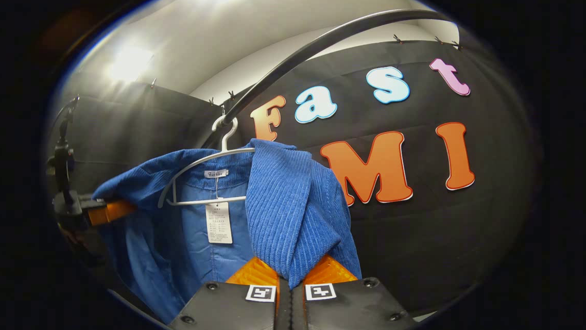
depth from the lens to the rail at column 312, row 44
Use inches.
about 5.8 inches
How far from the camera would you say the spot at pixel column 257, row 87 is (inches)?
about 9.2 inches
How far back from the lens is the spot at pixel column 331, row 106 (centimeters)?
about 83.4 centimeters
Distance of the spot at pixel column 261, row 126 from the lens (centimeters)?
about 110.1 centimeters
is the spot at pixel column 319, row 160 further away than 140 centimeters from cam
no
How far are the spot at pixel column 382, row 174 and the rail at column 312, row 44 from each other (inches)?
about 24.2 inches
